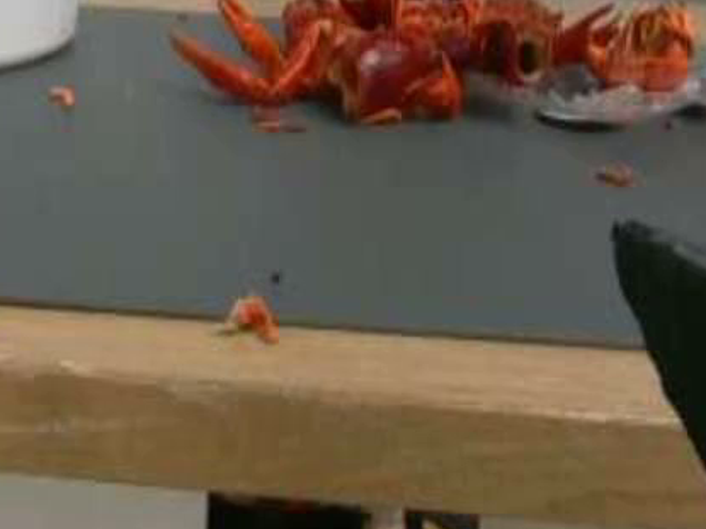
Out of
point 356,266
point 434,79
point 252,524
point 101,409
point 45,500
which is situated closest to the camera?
point 101,409

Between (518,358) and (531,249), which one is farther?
(531,249)

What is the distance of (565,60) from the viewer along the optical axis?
459mm

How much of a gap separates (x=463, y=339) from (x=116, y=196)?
118 mm

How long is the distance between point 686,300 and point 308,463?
9.9 centimetres

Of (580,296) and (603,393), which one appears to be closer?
(603,393)

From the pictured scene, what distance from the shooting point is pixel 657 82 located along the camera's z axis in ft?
1.423

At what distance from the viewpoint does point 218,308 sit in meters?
0.210

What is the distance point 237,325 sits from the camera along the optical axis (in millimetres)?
203

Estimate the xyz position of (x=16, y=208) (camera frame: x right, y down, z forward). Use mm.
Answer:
(-105, -13, 246)

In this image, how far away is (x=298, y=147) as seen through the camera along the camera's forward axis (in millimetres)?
326

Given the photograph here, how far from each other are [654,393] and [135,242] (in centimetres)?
13.7

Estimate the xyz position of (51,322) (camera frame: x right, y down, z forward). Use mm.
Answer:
(-74, 11, 195)

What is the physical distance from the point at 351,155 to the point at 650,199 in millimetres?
106

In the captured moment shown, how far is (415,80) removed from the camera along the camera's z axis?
371mm

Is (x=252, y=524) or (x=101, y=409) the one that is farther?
(x=252, y=524)

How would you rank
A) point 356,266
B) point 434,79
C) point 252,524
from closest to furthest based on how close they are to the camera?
1. point 356,266
2. point 434,79
3. point 252,524

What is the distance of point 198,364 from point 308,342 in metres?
0.029

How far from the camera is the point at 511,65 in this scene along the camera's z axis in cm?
39.2

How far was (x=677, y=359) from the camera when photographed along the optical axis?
0.113 metres

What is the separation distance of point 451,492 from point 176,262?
0.285 ft

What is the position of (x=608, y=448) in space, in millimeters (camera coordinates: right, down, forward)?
(54, 30, 195)

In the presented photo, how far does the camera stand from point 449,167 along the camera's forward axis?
12.83 inches
